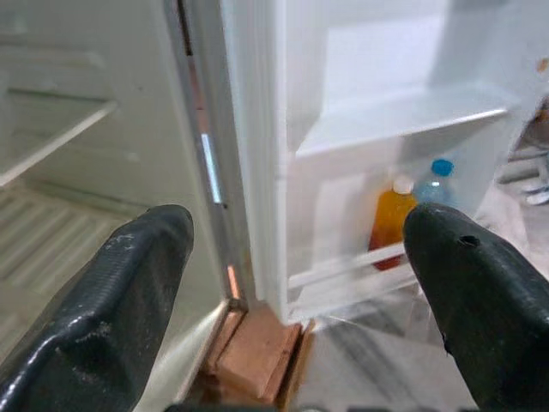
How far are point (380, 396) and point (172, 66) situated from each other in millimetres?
779

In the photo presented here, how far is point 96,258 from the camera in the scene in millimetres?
67

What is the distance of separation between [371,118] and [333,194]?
0.150 metres

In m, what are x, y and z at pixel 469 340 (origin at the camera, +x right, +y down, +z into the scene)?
(0.040, 0.028, 0.072)

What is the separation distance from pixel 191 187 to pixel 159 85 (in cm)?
14.6

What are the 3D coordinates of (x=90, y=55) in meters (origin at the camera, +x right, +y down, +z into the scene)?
(-0.205, -0.164, 0.382)

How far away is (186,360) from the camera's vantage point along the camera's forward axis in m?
0.591

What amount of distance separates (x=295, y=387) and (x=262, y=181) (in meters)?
0.560

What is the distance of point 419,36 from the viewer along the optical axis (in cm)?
39.8

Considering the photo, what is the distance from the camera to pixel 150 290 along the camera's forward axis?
71mm

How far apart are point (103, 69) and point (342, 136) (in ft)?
0.916

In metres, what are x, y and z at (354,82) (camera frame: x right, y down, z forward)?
(0.092, -0.144, 0.413)

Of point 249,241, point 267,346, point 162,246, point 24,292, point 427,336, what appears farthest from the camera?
point 427,336

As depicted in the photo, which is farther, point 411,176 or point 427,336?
point 427,336

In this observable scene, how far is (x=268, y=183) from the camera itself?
1.325 ft

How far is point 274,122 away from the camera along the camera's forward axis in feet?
1.087

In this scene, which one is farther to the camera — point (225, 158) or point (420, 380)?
point (420, 380)

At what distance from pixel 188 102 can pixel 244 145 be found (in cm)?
7.9

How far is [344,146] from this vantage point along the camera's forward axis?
0.388 metres

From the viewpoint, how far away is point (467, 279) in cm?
7.2

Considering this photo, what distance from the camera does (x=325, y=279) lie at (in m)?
0.549

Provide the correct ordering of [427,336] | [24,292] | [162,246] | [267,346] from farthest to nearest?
[427,336]
[267,346]
[24,292]
[162,246]

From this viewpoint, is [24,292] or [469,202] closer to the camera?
[24,292]
